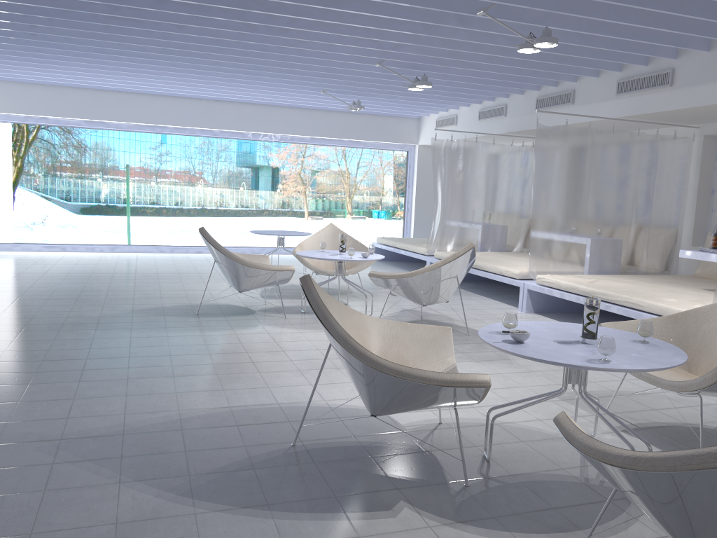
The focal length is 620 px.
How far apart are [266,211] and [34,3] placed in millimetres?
7290

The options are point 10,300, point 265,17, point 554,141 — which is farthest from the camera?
point 554,141

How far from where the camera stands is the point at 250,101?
994 cm

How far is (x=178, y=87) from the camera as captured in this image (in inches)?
351

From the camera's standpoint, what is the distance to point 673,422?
324 cm

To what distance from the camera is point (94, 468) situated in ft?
7.91

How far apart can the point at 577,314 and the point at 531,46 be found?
111 inches

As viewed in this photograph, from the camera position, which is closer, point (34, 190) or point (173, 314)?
point (173, 314)

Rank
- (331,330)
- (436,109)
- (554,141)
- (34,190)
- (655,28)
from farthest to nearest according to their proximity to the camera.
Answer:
(34,190)
(436,109)
(554,141)
(655,28)
(331,330)

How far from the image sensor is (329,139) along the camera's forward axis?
34.8ft

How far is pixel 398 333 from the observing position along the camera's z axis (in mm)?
3050

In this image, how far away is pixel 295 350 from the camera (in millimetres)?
4324

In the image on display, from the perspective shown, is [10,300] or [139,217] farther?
[139,217]

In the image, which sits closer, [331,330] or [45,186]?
[331,330]

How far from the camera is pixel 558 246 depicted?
20.5 ft

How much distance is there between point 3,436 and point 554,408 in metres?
2.69

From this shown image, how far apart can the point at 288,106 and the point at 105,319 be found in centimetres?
605

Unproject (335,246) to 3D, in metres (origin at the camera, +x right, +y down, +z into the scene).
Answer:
(-0.25, -0.25, 6.94)

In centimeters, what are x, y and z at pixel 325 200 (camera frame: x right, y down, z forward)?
(-65, -137, 1243)

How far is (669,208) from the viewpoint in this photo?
21.9 ft

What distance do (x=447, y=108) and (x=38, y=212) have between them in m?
7.20

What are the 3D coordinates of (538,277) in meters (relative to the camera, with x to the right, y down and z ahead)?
(1.74, 0.08, 6.00)

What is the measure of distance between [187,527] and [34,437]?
106 centimetres
